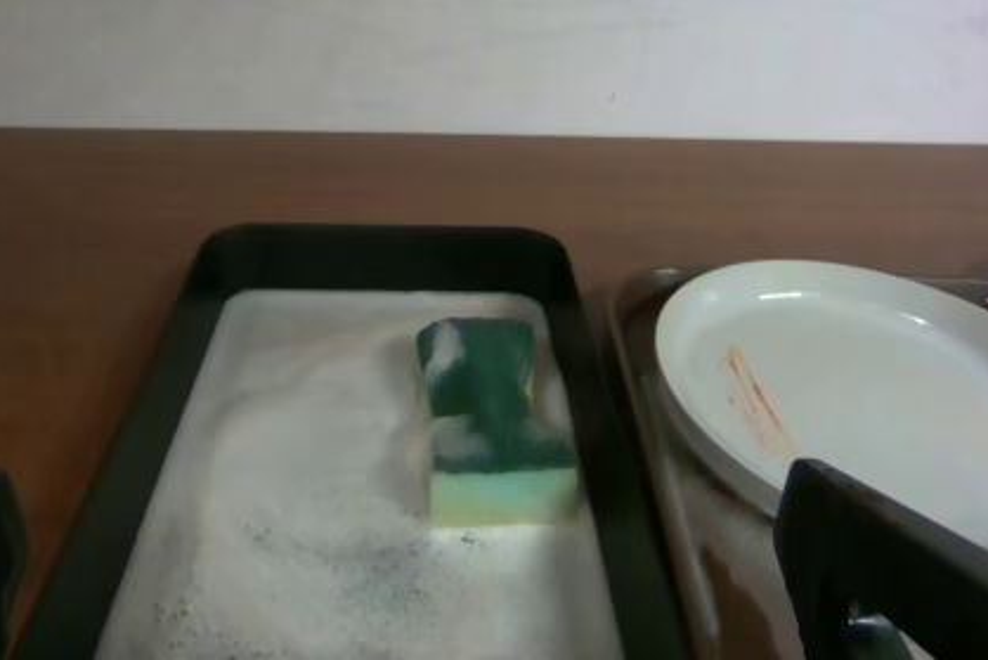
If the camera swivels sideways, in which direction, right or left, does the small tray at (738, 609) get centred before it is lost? Right.
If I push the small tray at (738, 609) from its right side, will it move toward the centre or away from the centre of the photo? Toward the centre.
